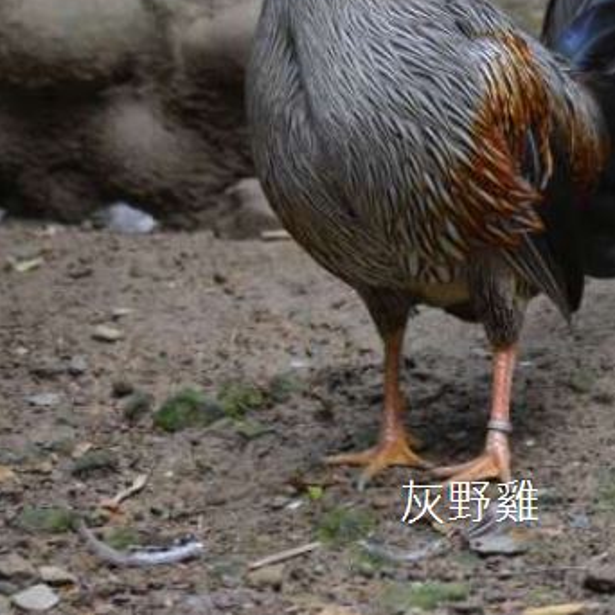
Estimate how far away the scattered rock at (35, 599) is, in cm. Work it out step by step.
Opposite edges: (13, 603), (58, 594)
True span ≈ 9.6 cm
Apparent span = √((58 − 13)² + (603 − 594)²) = 46 px
Focal length ≈ 2020 px
Distance = focal length × true span ÷ apparent span = 2020 × 9.6 ÷ 46 = 421.6 cm
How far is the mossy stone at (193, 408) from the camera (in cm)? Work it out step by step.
Opposite edges: (151, 420), (221, 405)
True span ≈ 18.1 cm
Apparent span = √((221 − 151)² + (420 − 405)²) = 72 px
Distance = focal length × true span ÷ apparent span = 2020 × 18.1 ÷ 72 = 507.8 cm
